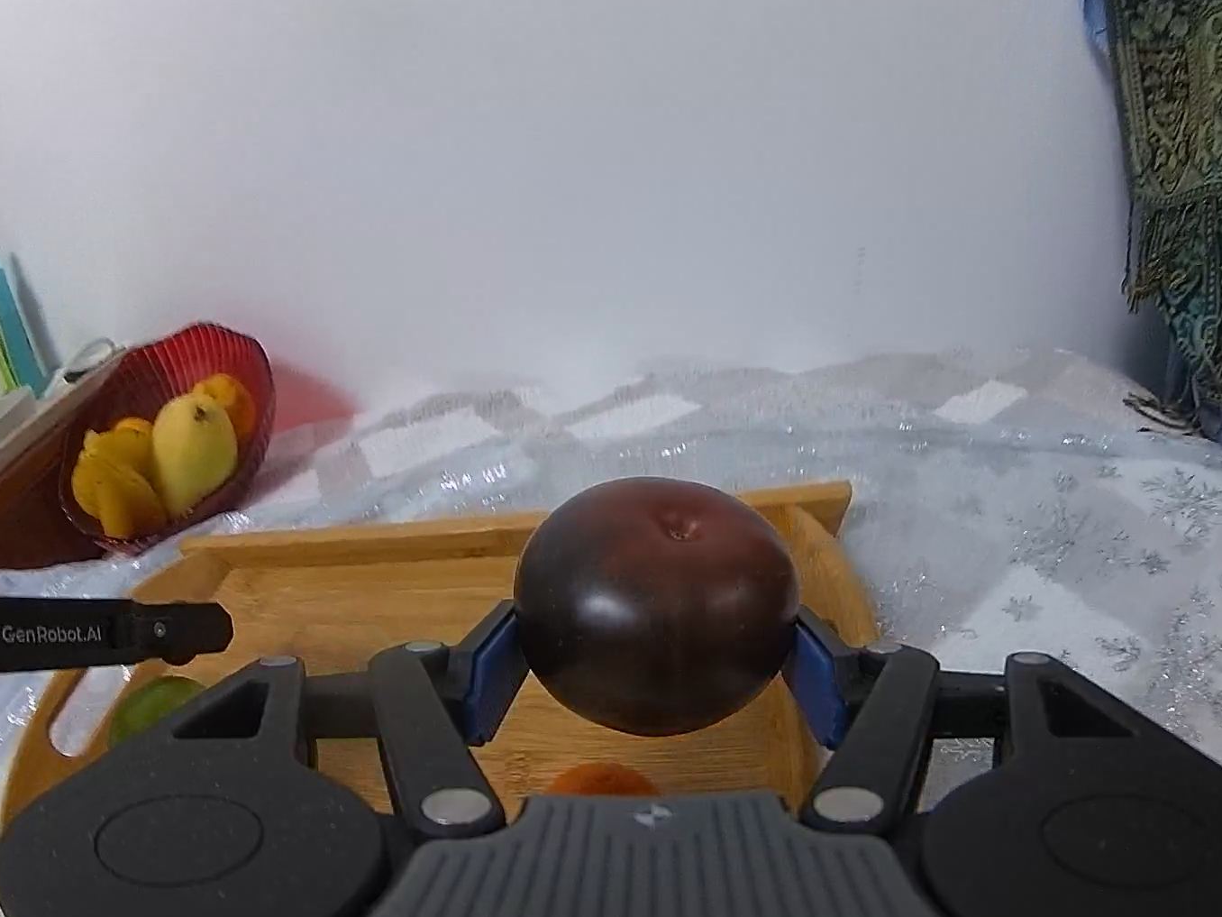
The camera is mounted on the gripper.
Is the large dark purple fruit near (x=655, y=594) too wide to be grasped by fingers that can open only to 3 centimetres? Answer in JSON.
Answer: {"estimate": true}
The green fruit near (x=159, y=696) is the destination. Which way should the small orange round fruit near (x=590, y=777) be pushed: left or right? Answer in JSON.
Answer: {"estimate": "left"}
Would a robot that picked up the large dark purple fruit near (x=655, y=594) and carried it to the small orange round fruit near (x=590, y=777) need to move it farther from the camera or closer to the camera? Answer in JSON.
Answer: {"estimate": "farther"}
